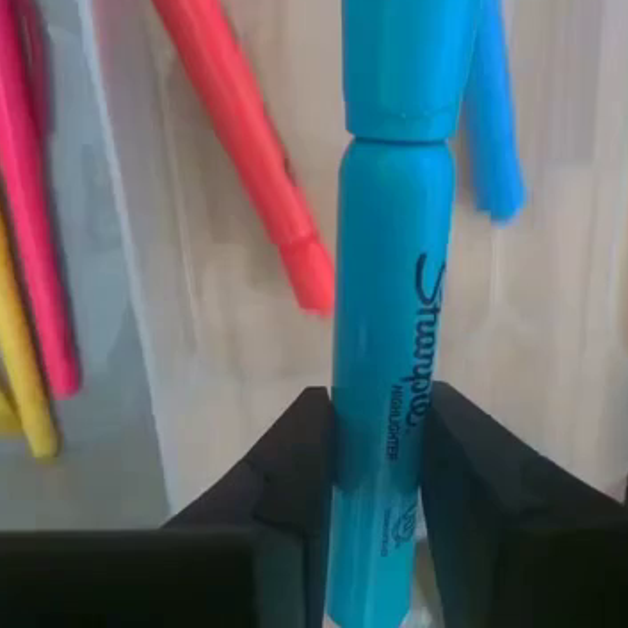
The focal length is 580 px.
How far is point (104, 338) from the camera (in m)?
0.202
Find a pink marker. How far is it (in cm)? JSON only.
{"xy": [13, 109], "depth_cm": 16.6}
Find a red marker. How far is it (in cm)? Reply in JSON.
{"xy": [191, 13], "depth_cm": 16.3}
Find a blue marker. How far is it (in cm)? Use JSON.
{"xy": [410, 25], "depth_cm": 7.3}
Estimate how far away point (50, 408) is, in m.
0.205
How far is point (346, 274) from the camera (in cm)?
8.8
